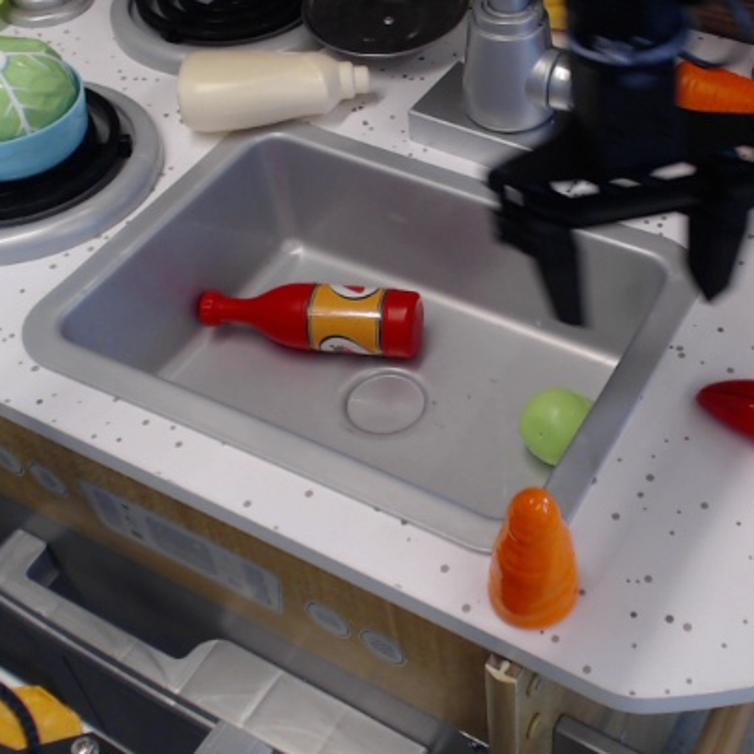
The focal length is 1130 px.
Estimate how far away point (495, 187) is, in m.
0.374
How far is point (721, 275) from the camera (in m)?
0.411
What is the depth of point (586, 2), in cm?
33.9
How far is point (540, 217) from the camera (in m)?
0.381
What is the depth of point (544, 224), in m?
0.379
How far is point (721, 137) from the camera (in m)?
0.382
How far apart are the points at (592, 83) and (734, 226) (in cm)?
7.9
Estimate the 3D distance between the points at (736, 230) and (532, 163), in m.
0.076
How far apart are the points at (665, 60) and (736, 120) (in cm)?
5.9
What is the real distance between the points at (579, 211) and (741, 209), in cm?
5.6
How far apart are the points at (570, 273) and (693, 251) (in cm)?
5.9
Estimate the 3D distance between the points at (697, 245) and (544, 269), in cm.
6.5
